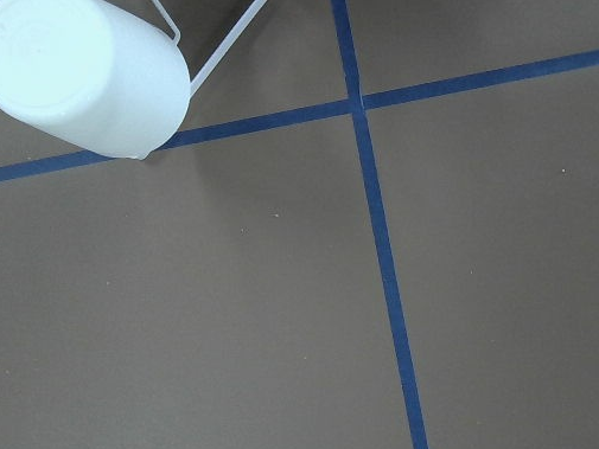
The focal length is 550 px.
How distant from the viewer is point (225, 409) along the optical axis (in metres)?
0.387

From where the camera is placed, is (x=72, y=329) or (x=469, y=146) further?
(x=72, y=329)

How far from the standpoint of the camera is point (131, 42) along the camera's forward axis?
9.37 inches

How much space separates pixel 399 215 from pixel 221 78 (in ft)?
0.501

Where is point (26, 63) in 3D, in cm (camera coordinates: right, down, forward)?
(-10.8, -6.4, 21.8)

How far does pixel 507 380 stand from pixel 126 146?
28.4cm

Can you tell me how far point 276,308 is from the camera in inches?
14.98

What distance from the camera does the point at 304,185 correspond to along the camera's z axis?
14.74 inches

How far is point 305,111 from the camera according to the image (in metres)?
0.372

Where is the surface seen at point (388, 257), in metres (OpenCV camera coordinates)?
(0.060, 0.022, 0.372)

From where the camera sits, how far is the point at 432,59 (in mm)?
362

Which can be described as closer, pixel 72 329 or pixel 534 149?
pixel 534 149

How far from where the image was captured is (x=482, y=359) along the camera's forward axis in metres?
0.370

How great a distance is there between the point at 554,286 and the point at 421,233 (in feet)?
0.310

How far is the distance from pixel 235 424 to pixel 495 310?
194mm

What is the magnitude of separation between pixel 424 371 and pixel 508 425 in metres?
0.067

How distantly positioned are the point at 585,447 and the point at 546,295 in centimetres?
10.6

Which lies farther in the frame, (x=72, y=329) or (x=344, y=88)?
(x=72, y=329)

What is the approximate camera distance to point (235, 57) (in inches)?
14.71

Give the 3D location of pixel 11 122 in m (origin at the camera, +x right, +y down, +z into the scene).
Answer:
(-0.202, -0.072, 0.389)

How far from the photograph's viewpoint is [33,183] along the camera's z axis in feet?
1.280
